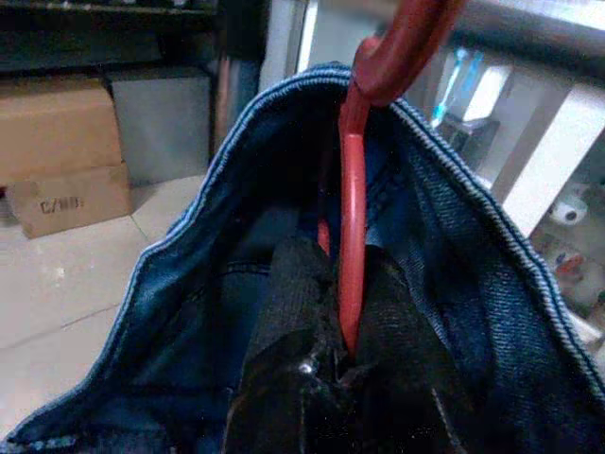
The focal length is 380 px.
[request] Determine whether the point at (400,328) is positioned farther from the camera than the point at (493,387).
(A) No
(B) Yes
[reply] (A)
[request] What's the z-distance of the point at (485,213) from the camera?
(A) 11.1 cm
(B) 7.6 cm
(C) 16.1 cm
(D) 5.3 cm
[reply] (B)
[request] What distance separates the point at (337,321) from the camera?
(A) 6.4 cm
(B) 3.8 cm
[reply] (A)
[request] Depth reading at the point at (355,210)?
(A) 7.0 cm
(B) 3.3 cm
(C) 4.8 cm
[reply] (A)
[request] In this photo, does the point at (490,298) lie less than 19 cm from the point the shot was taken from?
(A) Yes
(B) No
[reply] (A)
